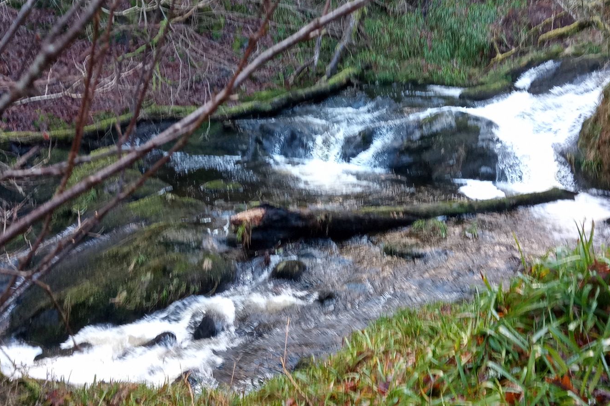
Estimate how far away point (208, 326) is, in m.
5.266
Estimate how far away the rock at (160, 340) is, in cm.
508.6
